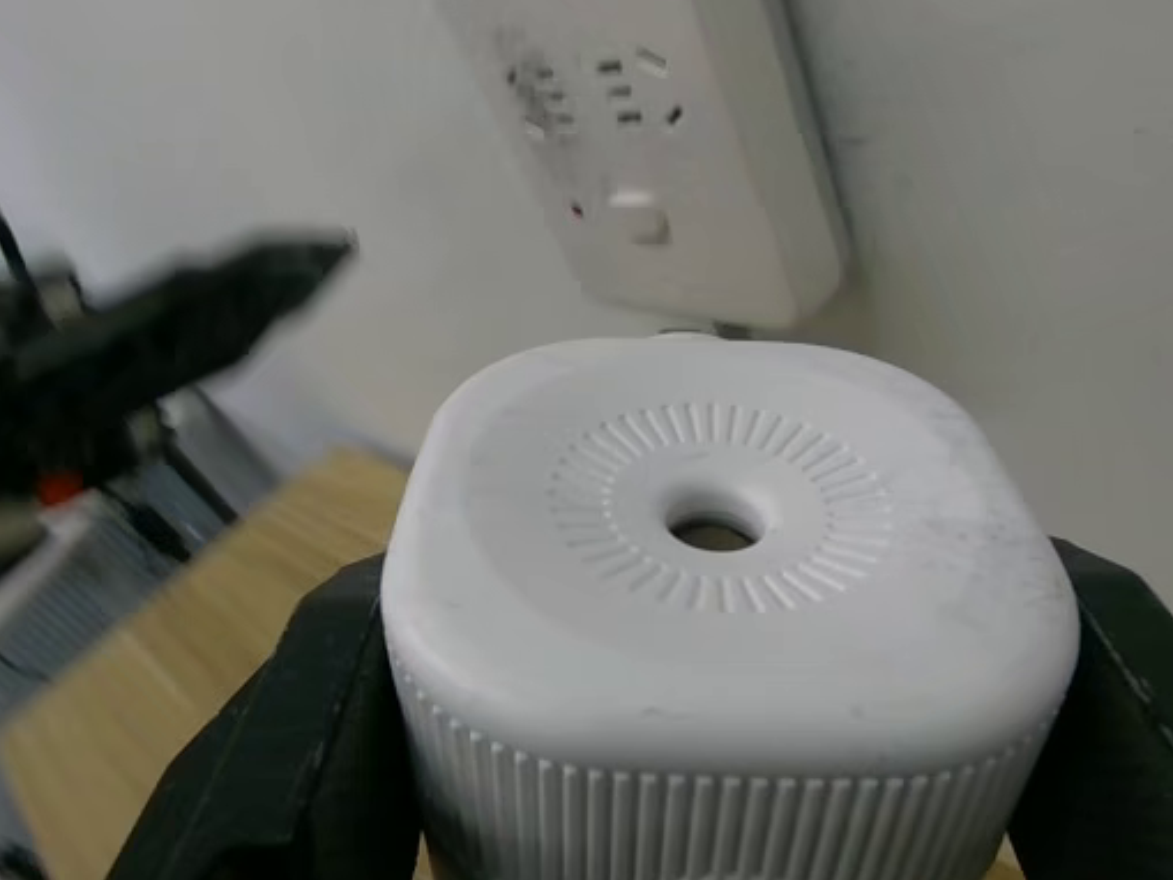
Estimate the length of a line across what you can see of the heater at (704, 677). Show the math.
True size ≈ 5.0 cm
Edge pixels: (392, 677), (1070, 677)
Size in pixels = 1070 - 392 = 678 px
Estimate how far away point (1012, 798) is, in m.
0.07
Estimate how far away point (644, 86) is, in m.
0.19
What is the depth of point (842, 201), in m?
0.20
